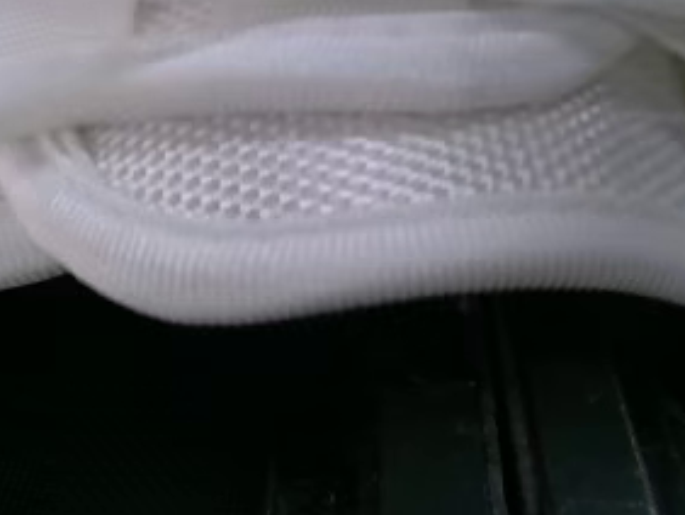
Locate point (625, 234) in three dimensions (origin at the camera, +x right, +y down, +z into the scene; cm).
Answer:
(1.9, -0.2, 6.5)

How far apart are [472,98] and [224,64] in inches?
0.68

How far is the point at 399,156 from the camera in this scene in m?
0.065

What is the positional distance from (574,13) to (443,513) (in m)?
0.036

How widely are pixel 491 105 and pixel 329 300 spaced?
0.059ft

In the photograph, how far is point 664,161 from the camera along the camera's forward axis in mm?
69

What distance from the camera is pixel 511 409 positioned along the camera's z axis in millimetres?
63

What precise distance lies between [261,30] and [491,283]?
23mm

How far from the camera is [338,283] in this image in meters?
0.063

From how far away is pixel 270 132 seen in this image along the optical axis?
67 mm

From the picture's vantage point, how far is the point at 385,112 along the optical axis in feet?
0.219

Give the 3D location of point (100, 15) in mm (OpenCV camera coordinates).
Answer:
(-17, -17, 68)

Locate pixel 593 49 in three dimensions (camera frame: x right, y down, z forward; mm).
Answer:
(18, -15, 68)

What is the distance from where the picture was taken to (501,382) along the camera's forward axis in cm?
6.4

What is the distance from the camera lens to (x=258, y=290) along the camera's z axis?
6.4cm

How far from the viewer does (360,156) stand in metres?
0.066
